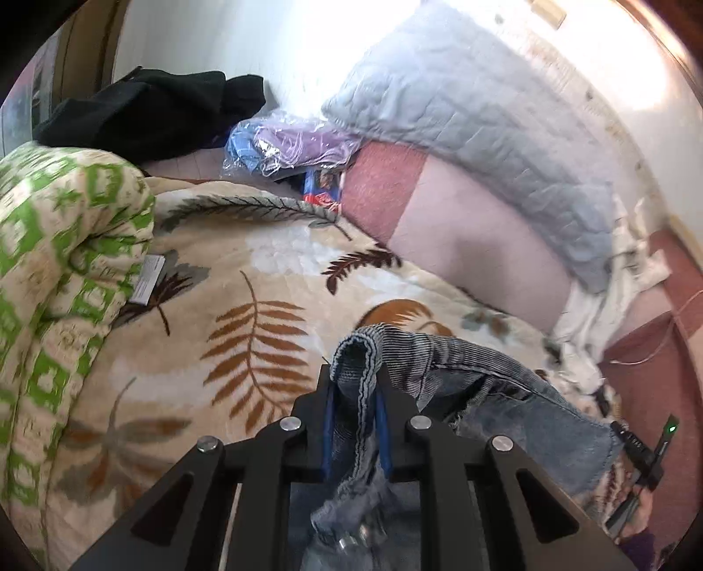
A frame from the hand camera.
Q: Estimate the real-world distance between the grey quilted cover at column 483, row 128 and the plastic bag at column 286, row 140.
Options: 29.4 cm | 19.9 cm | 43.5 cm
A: 29.4 cm
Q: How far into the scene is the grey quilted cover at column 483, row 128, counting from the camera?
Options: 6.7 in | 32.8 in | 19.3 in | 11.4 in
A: 11.4 in
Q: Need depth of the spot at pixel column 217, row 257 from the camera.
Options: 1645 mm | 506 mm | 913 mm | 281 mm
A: 281 mm
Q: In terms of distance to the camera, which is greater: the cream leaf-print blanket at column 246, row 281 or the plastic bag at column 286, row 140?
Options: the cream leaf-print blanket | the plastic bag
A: the plastic bag
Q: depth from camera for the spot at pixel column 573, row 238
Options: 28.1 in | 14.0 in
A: 14.0 in
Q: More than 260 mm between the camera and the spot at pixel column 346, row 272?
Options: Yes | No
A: Yes
